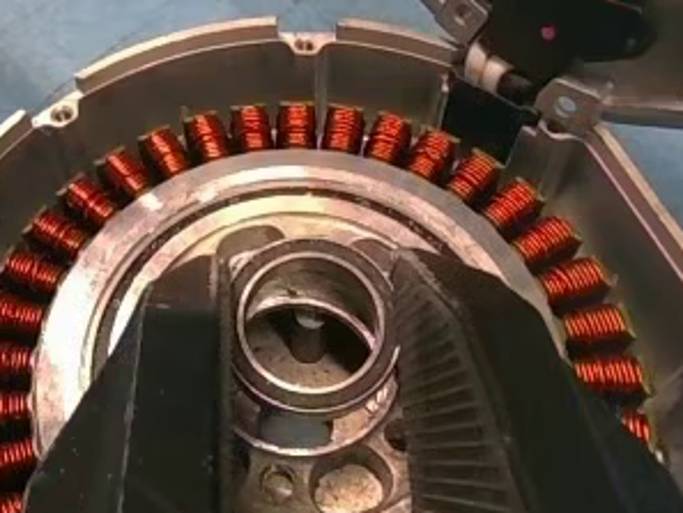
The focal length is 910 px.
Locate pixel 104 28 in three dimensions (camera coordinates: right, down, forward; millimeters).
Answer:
(-45, -43, 164)

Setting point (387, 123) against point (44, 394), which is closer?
point (44, 394)

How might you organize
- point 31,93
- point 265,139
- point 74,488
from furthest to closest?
1. point 31,93
2. point 265,139
3. point 74,488

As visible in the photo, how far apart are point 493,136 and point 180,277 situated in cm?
5.2

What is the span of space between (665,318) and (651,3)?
37mm

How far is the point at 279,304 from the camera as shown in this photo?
0.350ft

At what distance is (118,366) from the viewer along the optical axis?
75mm

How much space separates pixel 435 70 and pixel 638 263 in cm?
3.6

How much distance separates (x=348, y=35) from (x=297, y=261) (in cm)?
3.6

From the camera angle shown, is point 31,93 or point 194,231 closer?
point 194,231

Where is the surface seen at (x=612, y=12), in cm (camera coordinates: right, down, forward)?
(3.0, -2.8, 10.5)

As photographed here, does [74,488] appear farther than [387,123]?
No

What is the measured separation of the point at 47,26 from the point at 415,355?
0.351 ft

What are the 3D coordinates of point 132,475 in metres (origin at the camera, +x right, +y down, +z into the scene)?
(-0.015, 0.015, 0.063)

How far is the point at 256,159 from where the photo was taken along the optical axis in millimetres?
117

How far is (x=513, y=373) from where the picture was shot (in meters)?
0.077

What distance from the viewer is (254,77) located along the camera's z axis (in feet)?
0.407

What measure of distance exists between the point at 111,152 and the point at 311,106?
0.029 m

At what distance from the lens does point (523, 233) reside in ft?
0.388

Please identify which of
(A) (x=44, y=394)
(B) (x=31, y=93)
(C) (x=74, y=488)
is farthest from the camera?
(B) (x=31, y=93)

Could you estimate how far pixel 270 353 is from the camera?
10.9 cm

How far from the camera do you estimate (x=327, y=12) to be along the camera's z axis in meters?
0.170

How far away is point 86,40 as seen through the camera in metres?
0.163
